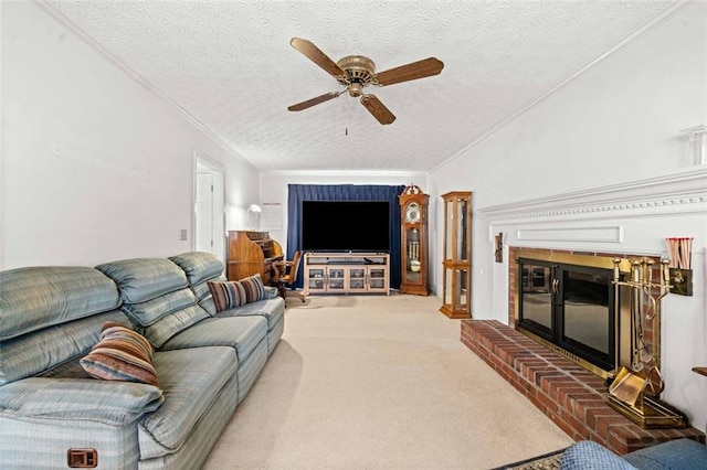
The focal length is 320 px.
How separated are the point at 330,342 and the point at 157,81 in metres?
2.94

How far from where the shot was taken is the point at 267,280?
493cm

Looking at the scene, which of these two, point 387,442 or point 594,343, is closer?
point 387,442

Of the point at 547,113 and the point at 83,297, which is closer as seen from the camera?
the point at 83,297

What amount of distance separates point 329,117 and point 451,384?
110 inches

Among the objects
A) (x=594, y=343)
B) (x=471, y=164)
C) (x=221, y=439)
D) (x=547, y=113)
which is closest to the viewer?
(x=221, y=439)

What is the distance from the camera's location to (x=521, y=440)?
6.22ft

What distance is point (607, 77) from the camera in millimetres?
2195

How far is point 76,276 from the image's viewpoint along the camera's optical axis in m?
1.77

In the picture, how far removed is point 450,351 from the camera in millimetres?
3273

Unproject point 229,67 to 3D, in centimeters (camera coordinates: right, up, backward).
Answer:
(-93, 125, -241)

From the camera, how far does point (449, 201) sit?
4746 millimetres

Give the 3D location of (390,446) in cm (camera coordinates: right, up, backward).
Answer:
(21, -121, -184)

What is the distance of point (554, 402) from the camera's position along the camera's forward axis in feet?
6.82

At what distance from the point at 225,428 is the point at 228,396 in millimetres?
193

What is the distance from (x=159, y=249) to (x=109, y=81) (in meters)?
1.40

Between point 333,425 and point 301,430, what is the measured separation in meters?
0.20

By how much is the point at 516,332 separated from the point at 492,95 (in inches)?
88.7

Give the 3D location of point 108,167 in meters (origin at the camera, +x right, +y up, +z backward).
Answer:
(-1.77, 0.49, -2.33)

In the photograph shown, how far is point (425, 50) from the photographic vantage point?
2.15 meters

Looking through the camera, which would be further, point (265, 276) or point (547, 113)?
point (265, 276)

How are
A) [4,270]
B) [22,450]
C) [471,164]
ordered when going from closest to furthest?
[22,450] < [4,270] < [471,164]

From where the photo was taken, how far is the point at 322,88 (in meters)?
2.74
